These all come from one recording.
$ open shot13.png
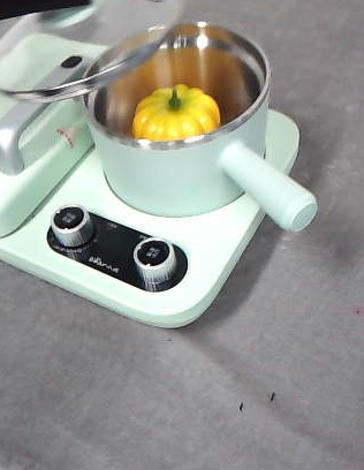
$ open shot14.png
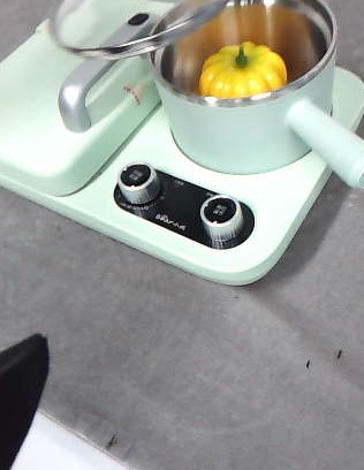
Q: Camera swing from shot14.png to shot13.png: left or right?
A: right
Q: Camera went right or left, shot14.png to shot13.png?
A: right
